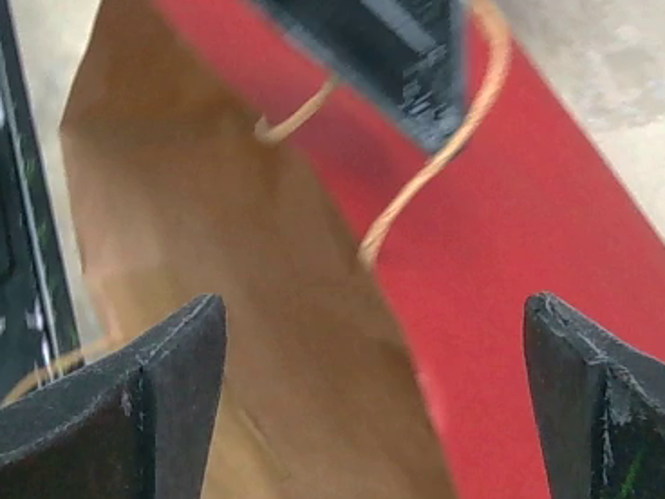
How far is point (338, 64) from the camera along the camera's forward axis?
20.1 cm

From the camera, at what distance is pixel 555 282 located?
1.035ft

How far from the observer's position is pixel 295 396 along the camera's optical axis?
426 mm

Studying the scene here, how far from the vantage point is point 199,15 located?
30.2 centimetres

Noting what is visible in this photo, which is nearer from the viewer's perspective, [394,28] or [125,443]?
[125,443]

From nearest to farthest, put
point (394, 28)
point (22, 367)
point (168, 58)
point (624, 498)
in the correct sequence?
point (624, 498), point (394, 28), point (168, 58), point (22, 367)

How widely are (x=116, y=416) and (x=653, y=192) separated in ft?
1.658

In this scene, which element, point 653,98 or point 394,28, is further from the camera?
point 653,98

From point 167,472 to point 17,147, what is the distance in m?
0.511

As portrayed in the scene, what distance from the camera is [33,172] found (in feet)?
1.814

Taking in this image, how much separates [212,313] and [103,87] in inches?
11.03

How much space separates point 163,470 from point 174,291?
0.328 metres

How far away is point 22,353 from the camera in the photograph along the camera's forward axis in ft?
1.626

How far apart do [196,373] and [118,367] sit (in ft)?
0.082

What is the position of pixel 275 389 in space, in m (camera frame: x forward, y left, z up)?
(0.427, 0.033, -0.083)

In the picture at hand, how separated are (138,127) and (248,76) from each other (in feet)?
0.524

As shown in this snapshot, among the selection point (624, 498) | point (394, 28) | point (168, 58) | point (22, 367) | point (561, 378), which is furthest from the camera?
point (22, 367)

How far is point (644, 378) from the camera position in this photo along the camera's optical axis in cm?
9.4

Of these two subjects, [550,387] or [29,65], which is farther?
[29,65]

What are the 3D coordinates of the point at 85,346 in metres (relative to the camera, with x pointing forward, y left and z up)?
(0.498, 0.168, -0.066)

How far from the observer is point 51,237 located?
53.2cm

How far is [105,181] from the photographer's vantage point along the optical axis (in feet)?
1.386

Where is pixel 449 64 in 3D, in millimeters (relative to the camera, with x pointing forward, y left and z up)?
(206, -34, 54)
